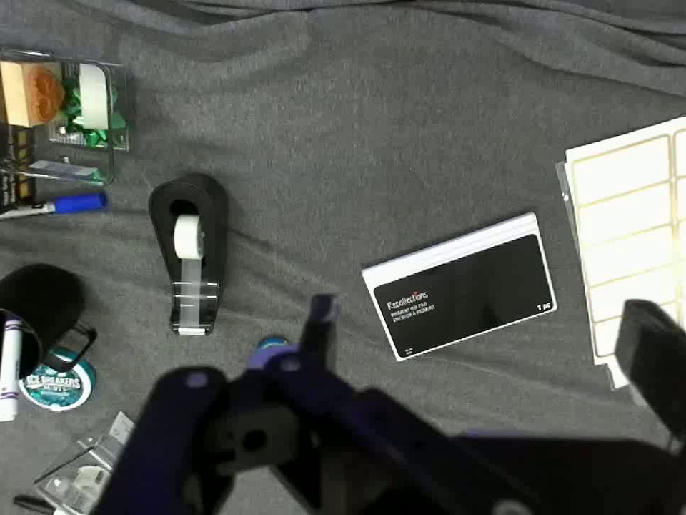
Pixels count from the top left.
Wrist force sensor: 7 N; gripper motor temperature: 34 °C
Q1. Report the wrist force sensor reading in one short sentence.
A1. The wrist force sensor reads 7 N.

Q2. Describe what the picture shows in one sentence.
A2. A dark gripper reaches over a grey cloth holding a black tape dispenser, a Recollections ink pad, sheets of blank labels, a dark mug, a round mints container, markers and a clear container of small items.

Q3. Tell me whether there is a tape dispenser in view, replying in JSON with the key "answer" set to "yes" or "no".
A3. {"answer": "yes"}

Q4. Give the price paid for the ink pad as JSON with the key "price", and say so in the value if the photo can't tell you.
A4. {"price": "can't tell from the photo"}

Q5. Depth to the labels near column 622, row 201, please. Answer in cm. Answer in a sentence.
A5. Seen from the camera, the labels near column 622, row 201 lies at a depth of 54.5 cm.

